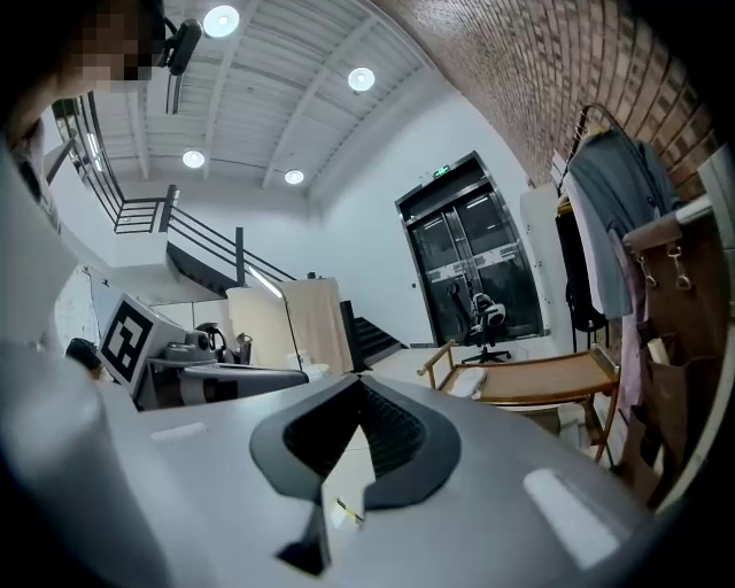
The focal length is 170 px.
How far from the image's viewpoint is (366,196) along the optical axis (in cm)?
411.5

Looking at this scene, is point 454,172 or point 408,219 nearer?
point 454,172

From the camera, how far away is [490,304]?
1954mm

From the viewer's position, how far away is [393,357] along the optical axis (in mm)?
3328

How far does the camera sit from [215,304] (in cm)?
246.1

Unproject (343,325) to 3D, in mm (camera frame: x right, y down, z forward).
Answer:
(-363, 649, 3146)

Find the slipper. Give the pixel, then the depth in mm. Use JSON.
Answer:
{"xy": [466, 383], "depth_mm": 565}

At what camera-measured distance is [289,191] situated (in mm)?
5215

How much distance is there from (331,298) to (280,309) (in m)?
0.919

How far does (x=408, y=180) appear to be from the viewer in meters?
3.306

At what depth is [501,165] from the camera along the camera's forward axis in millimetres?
2060

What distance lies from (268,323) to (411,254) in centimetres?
293.2

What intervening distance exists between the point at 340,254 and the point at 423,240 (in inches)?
94.74

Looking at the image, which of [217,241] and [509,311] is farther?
[217,241]

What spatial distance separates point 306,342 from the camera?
2695 mm

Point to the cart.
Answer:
[540, 376]

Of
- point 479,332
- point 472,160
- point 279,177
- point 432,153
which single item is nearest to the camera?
point 479,332

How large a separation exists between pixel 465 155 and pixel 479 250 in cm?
178.9

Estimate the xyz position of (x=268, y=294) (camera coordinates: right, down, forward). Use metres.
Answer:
(-1.511, 0.067, 2.550)
